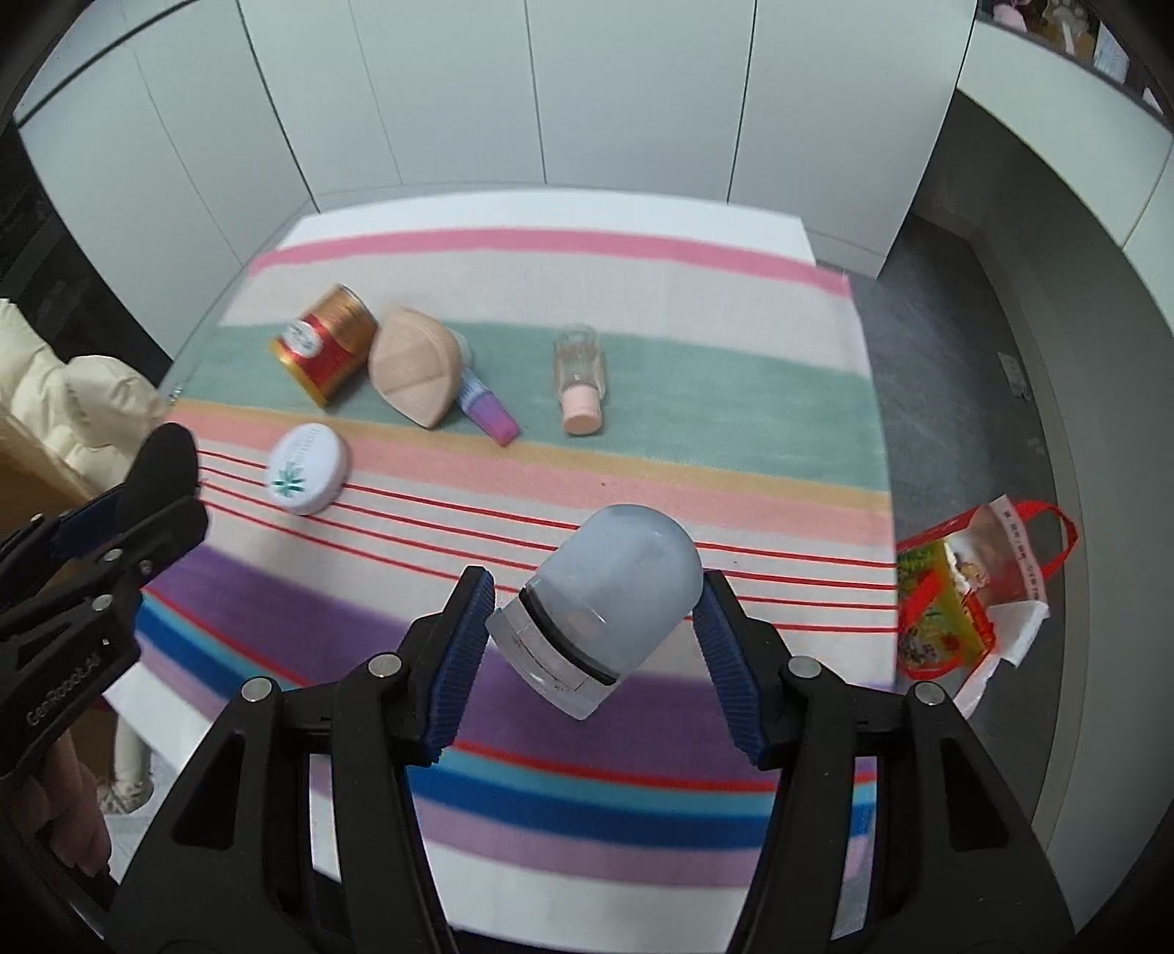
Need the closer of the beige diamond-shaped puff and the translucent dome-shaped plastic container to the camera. the translucent dome-shaped plastic container
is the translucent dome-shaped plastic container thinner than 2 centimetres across no
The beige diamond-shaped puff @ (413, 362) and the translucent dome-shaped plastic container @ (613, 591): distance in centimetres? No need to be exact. about 18 centimetres
